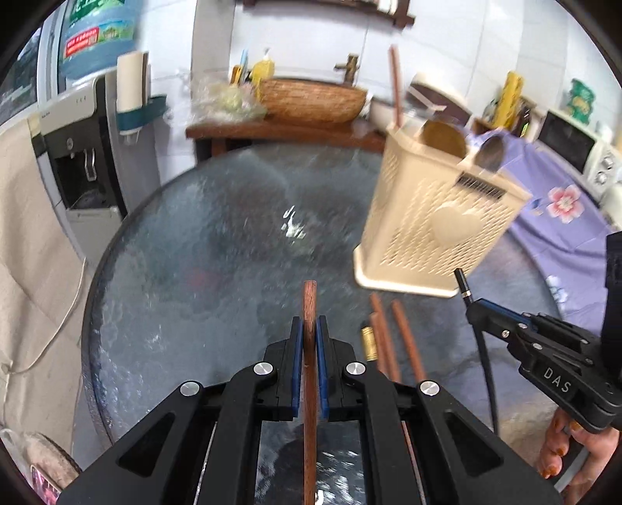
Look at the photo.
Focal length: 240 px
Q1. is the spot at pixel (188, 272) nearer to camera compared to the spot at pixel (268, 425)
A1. Nope

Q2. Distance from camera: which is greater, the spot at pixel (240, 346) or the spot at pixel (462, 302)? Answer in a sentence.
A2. Of the spot at pixel (240, 346) and the spot at pixel (462, 302), the more remote from the camera is the spot at pixel (462, 302).

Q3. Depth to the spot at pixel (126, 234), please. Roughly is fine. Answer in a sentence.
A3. The spot at pixel (126, 234) is at a depth of 25 cm.

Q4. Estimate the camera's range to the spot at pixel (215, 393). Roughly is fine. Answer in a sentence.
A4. The distance from the camera to the spot at pixel (215, 393) comes out to 7 cm.

